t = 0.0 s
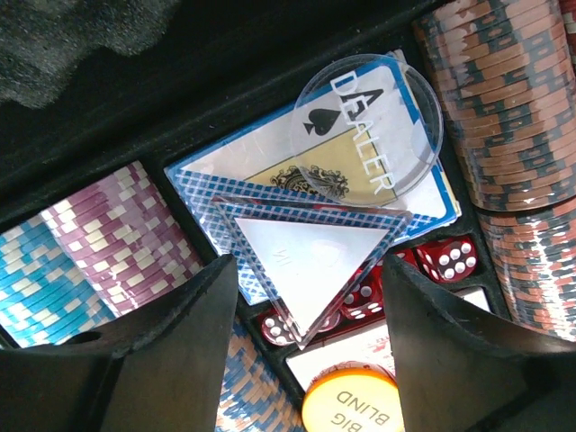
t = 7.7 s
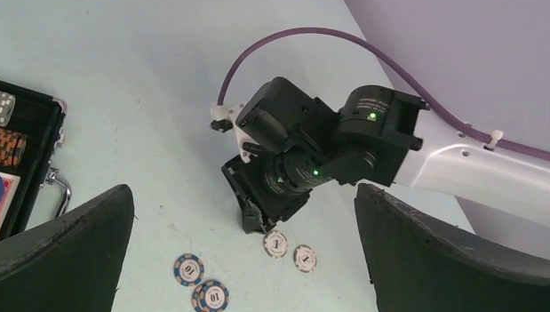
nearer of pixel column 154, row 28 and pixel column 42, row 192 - pixel column 42, row 192
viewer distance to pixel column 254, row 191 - 46.3 cm
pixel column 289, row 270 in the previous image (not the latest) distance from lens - 15.1 cm
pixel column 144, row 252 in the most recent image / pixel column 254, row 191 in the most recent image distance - 16.0 cm
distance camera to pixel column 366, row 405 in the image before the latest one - 17.4 cm
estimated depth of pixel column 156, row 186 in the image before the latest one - 14.9 cm
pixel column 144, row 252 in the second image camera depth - 47.1 cm
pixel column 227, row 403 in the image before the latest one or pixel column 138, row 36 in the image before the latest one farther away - pixel column 227, row 403 in the image before the latest one
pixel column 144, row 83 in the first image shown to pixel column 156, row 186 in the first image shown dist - 4.1 cm
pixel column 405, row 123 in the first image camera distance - 12.7 cm
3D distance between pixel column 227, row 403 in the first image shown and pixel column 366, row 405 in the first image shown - 6.4 cm
